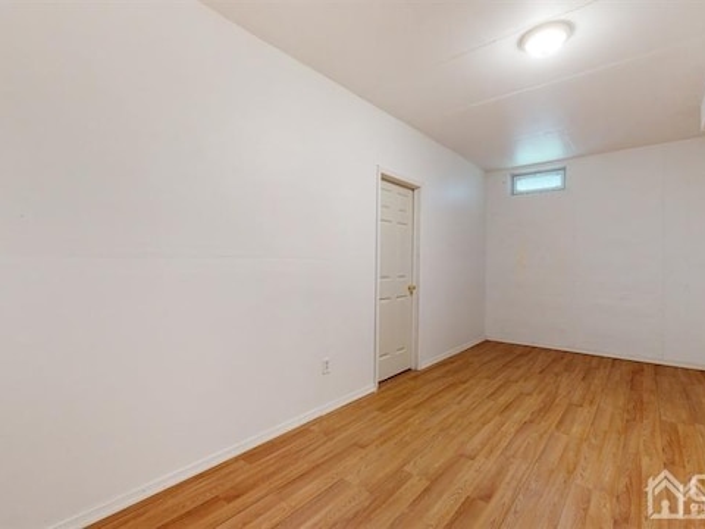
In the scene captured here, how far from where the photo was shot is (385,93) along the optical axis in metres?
3.25

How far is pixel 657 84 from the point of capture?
3.01 m

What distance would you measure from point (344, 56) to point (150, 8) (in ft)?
4.22

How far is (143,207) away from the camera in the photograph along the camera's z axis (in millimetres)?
1886

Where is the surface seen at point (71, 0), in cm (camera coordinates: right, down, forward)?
(-129, -121, 163)

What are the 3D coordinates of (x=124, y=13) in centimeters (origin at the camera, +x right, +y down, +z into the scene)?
(-116, -127, 180)

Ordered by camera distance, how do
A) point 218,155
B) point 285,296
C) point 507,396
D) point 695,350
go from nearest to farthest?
point 218,155, point 285,296, point 507,396, point 695,350

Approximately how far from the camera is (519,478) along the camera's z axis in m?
2.13

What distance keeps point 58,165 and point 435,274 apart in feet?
12.6

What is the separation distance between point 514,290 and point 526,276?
274 mm

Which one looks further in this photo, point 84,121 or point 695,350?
point 695,350

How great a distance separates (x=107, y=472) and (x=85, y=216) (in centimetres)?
127

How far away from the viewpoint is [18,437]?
152 centimetres

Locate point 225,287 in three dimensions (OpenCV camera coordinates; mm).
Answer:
(-812, 145, 2274)

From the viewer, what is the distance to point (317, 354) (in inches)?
116

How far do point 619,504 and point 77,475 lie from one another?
2.73 m

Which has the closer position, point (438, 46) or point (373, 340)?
point (438, 46)

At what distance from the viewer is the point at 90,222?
1.71 metres

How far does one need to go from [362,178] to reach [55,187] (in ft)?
7.58

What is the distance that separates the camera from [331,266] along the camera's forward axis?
3.05m

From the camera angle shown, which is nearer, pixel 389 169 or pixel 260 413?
pixel 260 413

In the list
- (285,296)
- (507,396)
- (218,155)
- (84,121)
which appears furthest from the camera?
(507,396)

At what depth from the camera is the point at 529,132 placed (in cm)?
418
